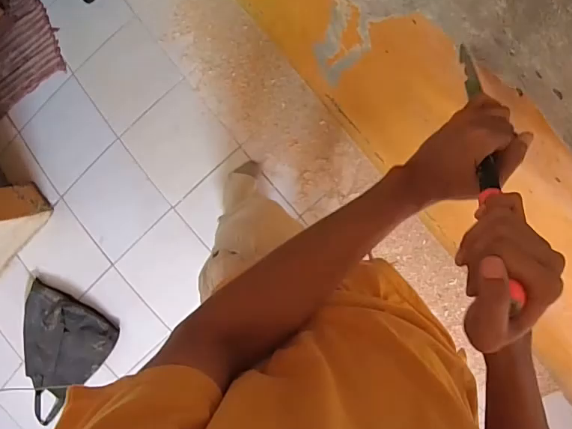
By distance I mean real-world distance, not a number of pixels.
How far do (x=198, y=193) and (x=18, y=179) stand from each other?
704 millimetres

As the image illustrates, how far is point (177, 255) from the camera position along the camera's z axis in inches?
59.60

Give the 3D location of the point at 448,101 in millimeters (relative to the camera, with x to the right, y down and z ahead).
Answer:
(237, -167, 638)

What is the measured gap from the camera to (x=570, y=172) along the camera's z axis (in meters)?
0.469

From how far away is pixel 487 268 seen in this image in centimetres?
27.6

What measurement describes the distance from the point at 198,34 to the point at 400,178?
122.1 centimetres

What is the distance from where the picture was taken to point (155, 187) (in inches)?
58.85

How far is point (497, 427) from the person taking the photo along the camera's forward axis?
354 millimetres

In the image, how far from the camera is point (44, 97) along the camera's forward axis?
57.15 inches

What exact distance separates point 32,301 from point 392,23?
1548mm

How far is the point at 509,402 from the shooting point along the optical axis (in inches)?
13.26

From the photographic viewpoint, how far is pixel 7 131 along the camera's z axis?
1.453 m

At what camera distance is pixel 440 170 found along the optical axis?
42.5cm

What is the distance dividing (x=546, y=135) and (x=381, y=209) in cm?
22.8

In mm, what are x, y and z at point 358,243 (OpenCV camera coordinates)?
(68, 28, 433)

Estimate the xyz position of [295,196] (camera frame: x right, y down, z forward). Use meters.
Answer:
(0.030, -0.058, 1.488)
